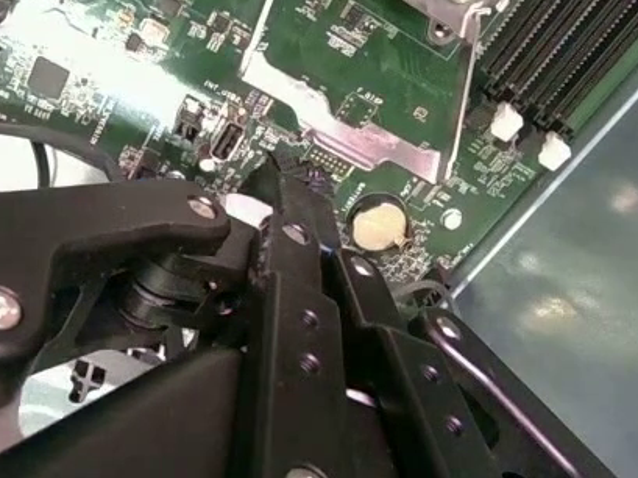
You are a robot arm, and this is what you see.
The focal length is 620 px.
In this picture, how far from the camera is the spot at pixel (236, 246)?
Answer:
About 0.121 m.
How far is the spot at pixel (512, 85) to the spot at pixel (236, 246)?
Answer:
It comes to 0.123 m.
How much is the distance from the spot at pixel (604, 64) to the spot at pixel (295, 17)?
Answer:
Roughly 0.098 m.
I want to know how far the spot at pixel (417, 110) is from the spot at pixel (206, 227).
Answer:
About 0.118 m.
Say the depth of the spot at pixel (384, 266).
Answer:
Its depth is about 0.241 m.
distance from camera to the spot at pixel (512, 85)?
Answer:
0.203 m, roughly.
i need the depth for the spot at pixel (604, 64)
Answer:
The camera is 0.203 m from the spot at pixel (604, 64).
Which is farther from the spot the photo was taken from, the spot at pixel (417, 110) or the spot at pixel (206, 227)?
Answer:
The spot at pixel (417, 110) is further away.
